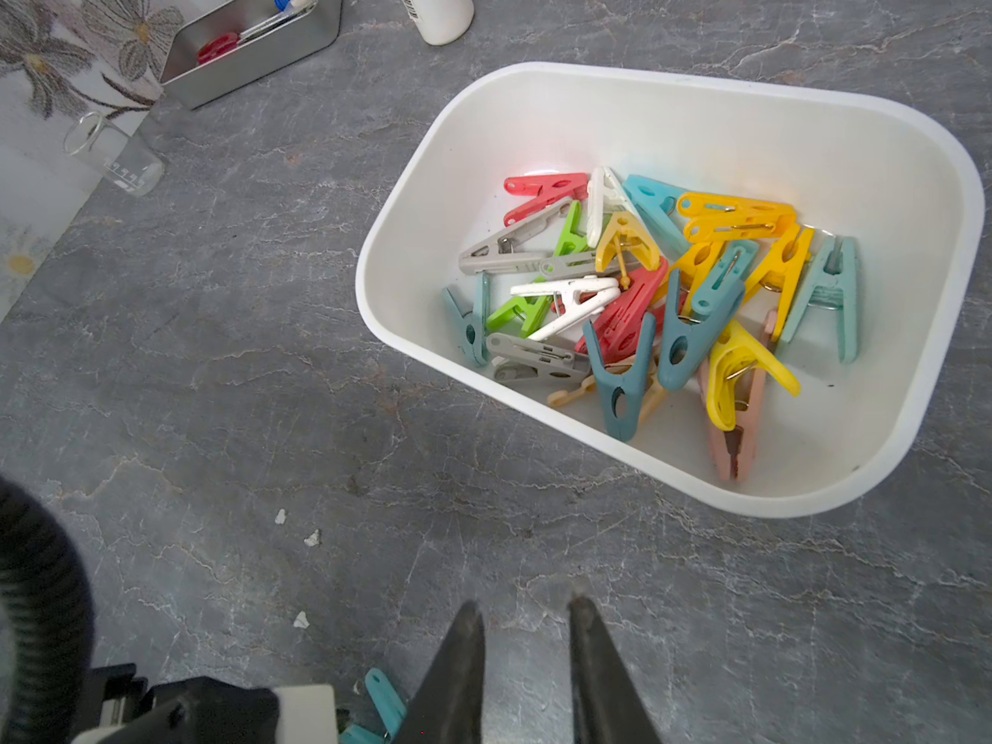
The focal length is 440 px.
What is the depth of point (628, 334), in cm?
22.3
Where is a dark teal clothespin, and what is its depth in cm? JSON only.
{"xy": [471, 321], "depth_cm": 26.2}
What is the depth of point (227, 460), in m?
0.309
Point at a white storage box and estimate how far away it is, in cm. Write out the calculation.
Pixel: (875, 174)
Edge pixels: (434, 123), (938, 369)
Size in pixels = √((938 - 434)² + (369 - 123)²) = 561 px
Actual size ≈ 24.5 cm
Depth = focal length · actual size / size in pixels = 440 · 24.5 / 561 = 19.2 cm
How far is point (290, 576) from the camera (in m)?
0.264
